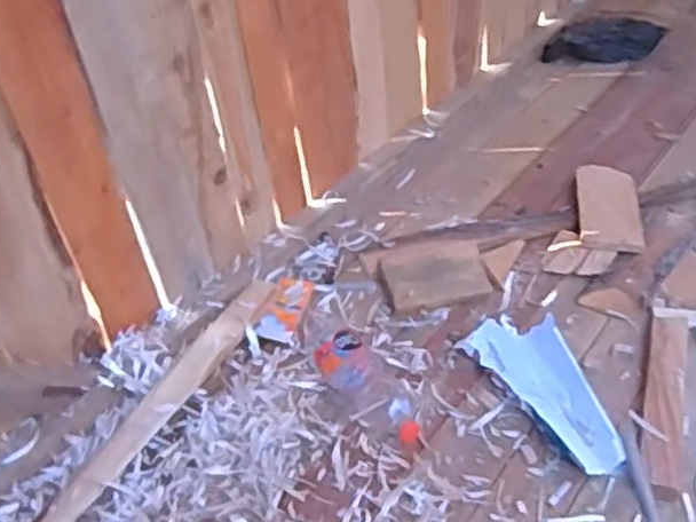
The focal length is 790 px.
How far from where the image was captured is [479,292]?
1.147m

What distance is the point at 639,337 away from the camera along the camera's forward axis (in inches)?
42.64

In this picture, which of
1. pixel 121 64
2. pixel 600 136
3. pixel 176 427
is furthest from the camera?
pixel 600 136

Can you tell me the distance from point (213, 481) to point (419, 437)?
0.250 m

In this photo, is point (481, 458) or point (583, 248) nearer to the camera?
point (481, 458)

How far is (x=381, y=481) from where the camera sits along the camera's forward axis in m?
0.927

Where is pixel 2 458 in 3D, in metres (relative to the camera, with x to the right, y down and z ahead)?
(-0.395, 0.226, 0.920)

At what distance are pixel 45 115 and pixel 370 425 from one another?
51.8 centimetres

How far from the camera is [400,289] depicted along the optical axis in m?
1.143

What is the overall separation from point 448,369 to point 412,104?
1.887 ft

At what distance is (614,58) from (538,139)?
417 millimetres

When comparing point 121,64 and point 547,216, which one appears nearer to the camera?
point 121,64

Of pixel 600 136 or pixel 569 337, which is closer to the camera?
pixel 569 337

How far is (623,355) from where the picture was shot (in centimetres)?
106.1

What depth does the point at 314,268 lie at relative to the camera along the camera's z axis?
3.926 ft

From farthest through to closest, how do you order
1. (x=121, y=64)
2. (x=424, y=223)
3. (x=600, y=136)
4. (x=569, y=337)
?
1. (x=600, y=136)
2. (x=424, y=223)
3. (x=569, y=337)
4. (x=121, y=64)

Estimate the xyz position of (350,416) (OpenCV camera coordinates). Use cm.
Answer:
(0.4, 19.6, 100.1)

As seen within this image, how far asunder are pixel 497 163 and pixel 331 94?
0.357 metres

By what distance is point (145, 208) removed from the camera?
1003mm

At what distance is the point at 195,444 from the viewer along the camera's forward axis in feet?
3.148

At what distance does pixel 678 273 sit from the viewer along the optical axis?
116.0 centimetres

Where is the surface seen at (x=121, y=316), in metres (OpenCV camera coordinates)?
(-0.294, 0.072, 1.040)
